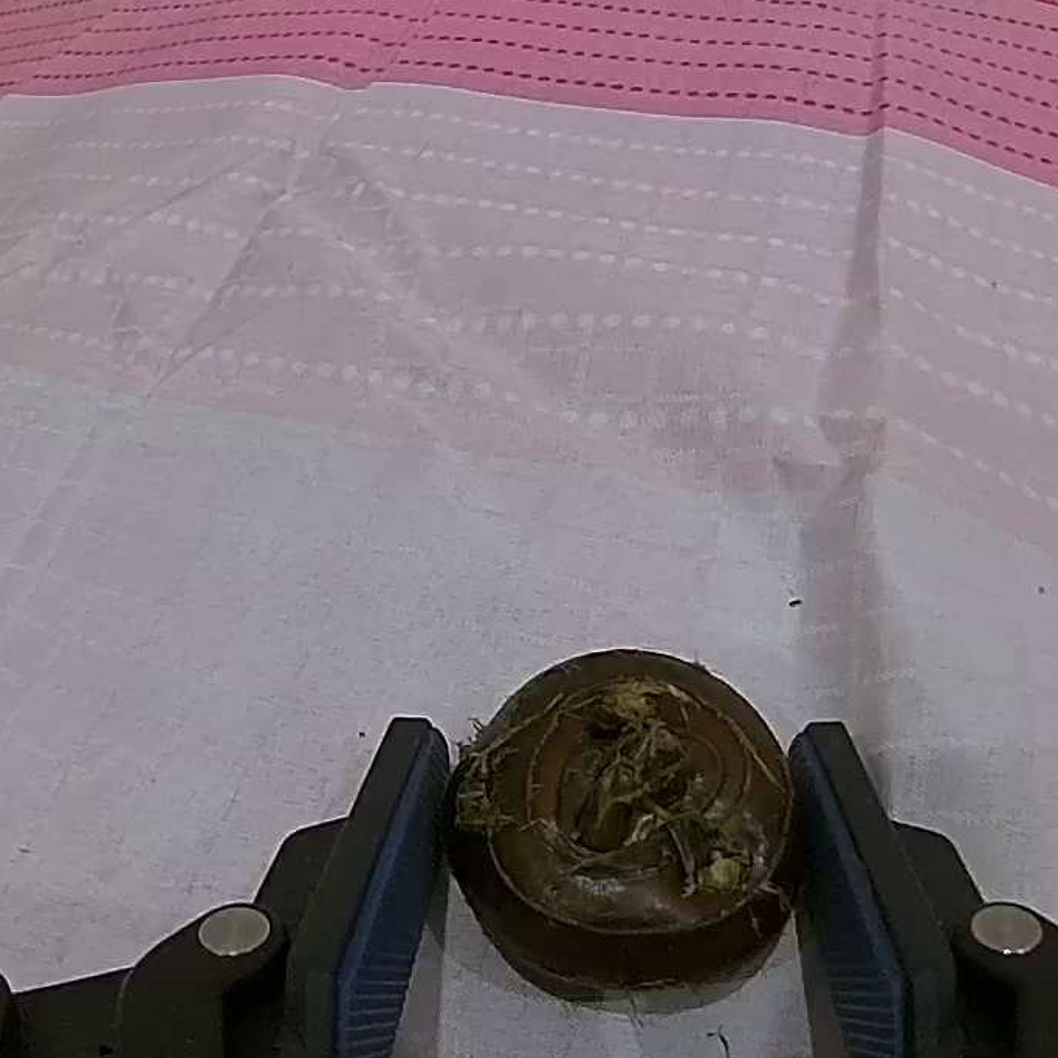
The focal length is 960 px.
width across the small dark brown fruit @ (621, 801) (inches) ... 1.5
the small dark brown fruit @ (621, 801) distance to camera (inches) ... 4.0
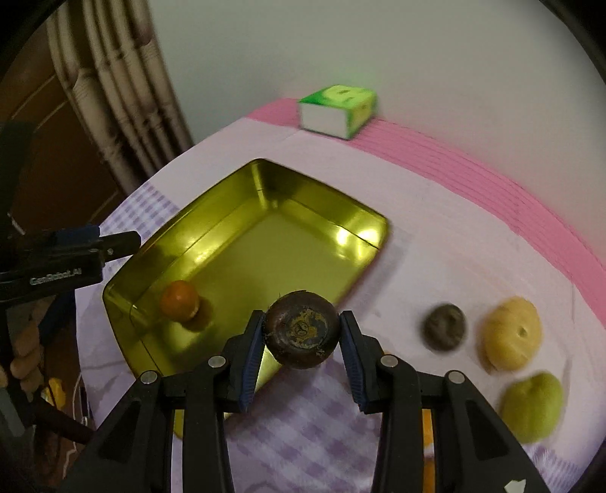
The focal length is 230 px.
width across the dark brown round fruit @ (302, 329) (inches) ... 1.4
the dark brown round fruit @ (302, 329) distance to camera (inches) ... 4.1
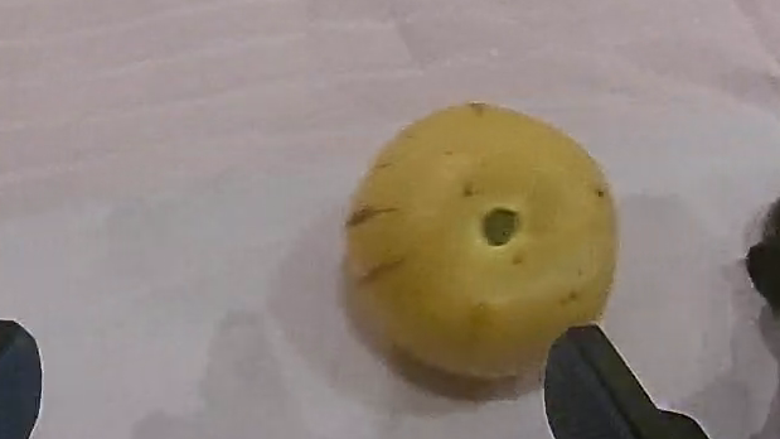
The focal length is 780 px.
width across the small fruit @ (478, 239) (inches) ... 2.5
the small fruit @ (478, 239) distance to camera (inches) ... 6.6
